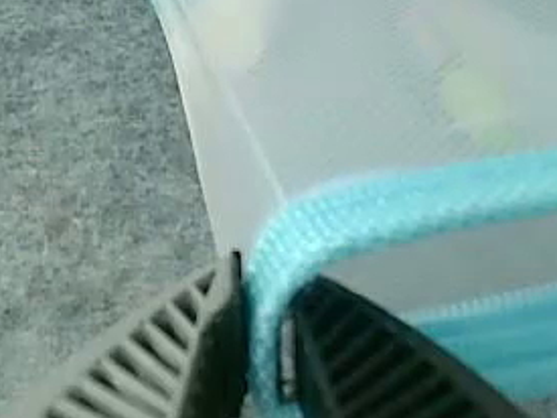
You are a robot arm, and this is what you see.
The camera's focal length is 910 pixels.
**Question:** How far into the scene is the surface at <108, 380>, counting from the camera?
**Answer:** Roughly 10.6 cm.

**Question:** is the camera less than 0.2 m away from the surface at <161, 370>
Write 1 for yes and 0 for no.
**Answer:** 1

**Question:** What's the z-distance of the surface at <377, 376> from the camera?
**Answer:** Roughly 10.6 cm.

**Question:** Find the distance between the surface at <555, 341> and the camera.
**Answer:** Roughly 14.8 cm.

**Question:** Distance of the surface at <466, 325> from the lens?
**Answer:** Roughly 14.7 cm.

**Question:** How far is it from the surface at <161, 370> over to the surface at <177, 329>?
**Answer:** Roughly 1.0 cm.

